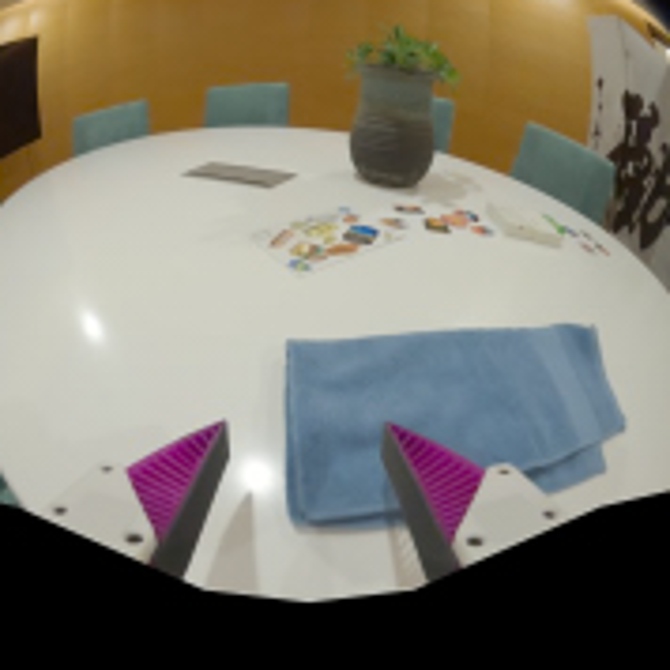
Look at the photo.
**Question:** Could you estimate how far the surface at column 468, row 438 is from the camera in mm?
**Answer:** About 248 mm.

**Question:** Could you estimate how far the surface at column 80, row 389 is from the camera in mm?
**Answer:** About 258 mm.

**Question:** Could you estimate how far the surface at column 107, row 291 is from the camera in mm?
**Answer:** About 370 mm.

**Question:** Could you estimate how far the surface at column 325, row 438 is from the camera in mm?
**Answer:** About 233 mm.

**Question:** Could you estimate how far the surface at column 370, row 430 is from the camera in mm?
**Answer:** About 241 mm.

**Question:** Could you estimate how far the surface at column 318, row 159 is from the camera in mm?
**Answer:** About 847 mm.

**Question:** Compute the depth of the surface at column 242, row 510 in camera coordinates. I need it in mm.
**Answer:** Looks like 208 mm.

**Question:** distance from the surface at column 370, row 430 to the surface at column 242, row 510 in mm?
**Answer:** It's about 112 mm.

